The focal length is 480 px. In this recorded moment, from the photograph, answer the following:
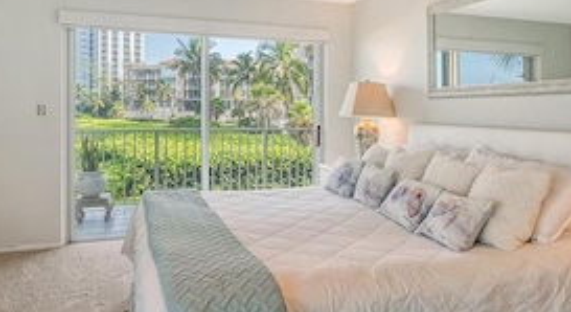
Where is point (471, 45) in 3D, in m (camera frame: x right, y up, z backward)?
(1.41, 0.84, -3.46)

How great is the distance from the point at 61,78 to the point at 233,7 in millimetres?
1702

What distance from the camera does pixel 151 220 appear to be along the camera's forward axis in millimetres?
2563

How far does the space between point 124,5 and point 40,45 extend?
0.79 metres

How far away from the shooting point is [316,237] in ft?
7.96

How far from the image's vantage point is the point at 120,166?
508cm

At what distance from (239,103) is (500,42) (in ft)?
9.09

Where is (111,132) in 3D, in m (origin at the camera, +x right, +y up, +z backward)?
(-1.68, 0.25, -4.94)

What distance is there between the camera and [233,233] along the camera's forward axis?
2426mm

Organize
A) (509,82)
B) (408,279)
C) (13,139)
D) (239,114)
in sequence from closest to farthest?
(408,279), (509,82), (13,139), (239,114)

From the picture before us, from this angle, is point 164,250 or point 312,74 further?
point 312,74

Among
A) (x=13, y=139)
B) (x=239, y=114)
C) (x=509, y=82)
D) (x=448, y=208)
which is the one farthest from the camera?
(x=239, y=114)

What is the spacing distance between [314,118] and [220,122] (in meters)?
1.03

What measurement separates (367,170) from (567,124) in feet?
4.12

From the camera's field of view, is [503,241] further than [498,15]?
No

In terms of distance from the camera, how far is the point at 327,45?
517cm

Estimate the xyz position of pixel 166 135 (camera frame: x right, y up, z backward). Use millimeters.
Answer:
(-1189, 240, -5072)

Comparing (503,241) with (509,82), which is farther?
(509,82)

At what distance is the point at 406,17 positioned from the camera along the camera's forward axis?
422 cm

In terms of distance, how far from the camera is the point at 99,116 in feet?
15.8

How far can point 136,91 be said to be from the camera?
15.9 ft

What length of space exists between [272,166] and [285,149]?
0.23m

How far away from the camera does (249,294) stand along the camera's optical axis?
166cm
